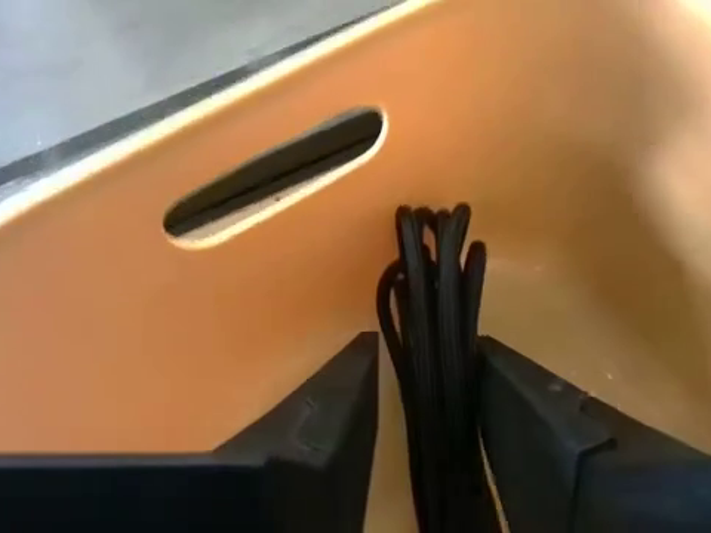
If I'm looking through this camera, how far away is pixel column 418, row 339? 0.105 metres
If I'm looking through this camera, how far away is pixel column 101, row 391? 0.101 metres
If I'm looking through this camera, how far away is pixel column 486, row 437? 0.093 metres
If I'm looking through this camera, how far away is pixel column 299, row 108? 0.087 metres
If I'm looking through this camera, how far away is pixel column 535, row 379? 0.079 metres
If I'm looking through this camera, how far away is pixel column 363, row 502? 0.085 metres
